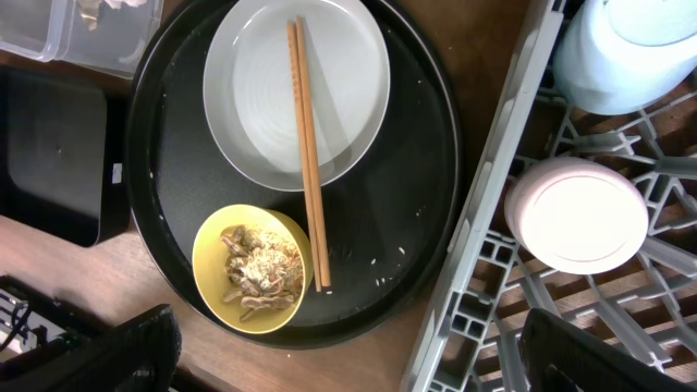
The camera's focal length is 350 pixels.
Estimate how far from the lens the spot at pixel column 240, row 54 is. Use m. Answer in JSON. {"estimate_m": 0.347}
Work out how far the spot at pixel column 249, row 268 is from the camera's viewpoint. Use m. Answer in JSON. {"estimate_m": 0.346}
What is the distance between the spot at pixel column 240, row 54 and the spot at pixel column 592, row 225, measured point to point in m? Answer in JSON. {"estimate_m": 0.324}
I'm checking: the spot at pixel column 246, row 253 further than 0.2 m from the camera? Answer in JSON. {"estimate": true}
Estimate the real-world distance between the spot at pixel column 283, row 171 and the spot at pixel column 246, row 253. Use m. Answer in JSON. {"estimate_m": 0.090}
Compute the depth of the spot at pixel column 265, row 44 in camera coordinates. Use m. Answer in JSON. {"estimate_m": 0.338}
